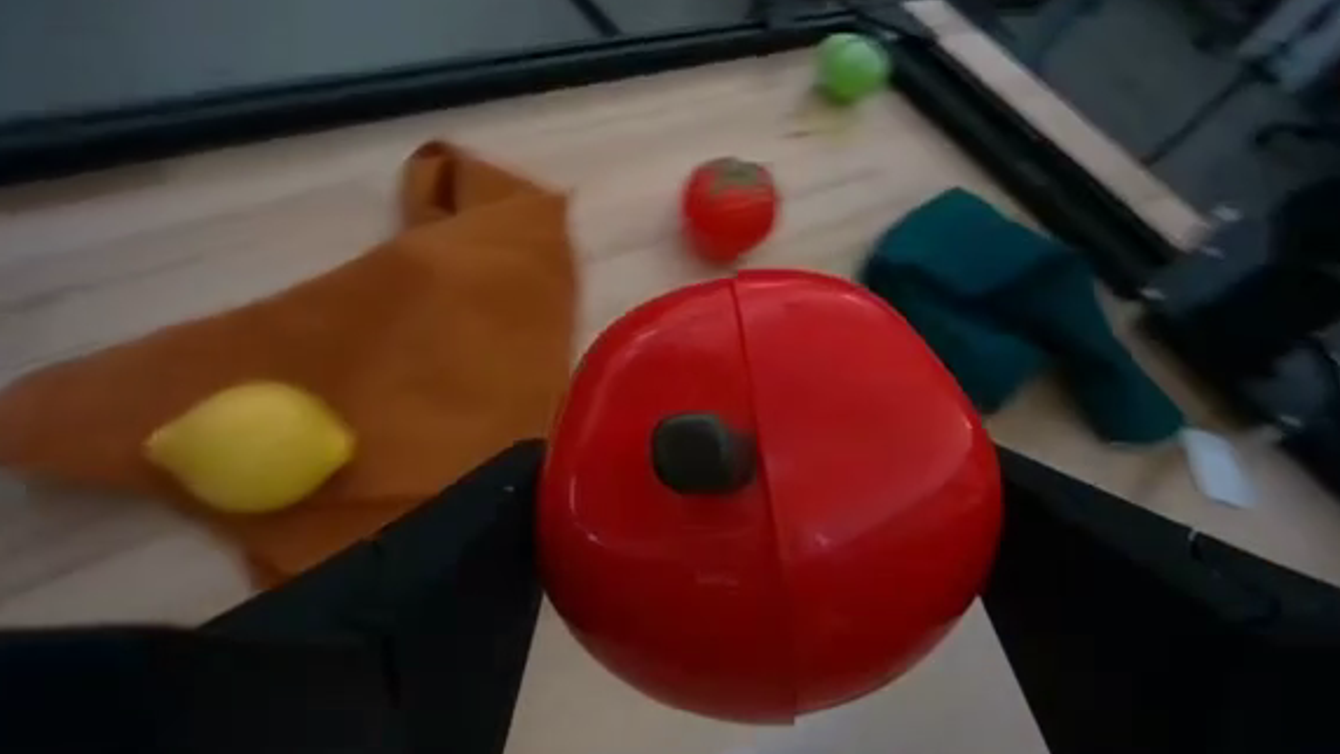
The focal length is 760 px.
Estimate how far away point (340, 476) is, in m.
0.274
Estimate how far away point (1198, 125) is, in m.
3.085
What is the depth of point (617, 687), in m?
0.275
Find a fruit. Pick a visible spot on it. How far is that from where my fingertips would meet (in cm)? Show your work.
Where the fingertips would meet: pixel (756, 484), depth ≈ 11.0 cm
Fruit: pixel (767, 485), depth ≈ 8.1 cm
Ahead = object depth - fingertip depth = 8.1 - 11.0 = -2.9 cm
Right of the fingertips ≈ -0.1 cm
Down from the fingertips ≈ -0.5 cm
Distance = sqrt(ahead^2 + right^2 + down^2) = sqrt((-2.9)^2 + (-0.1)^2 + (-0.5)^2) = 2.9 cm
